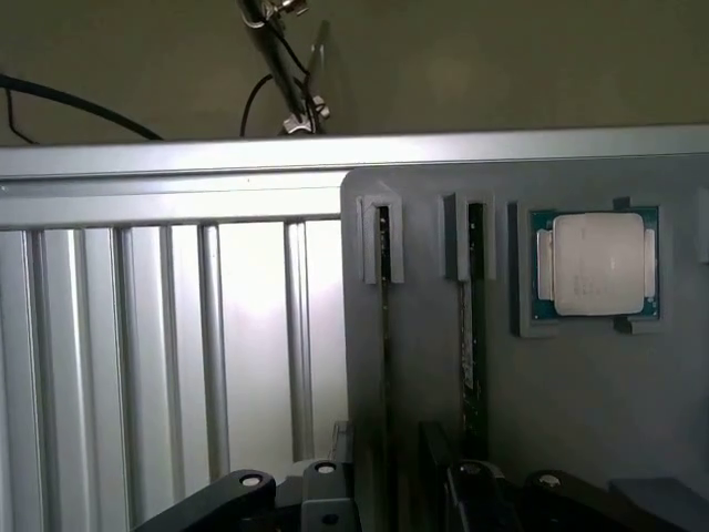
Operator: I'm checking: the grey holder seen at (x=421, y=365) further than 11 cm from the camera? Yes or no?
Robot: Yes.
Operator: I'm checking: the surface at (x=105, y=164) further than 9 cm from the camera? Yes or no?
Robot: Yes.
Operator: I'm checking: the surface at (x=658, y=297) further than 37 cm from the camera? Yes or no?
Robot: No.
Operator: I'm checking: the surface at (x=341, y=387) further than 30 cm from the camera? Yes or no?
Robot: No.
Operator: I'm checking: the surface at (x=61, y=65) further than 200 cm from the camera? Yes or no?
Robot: No.
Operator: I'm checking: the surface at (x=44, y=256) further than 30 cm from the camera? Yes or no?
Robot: No.
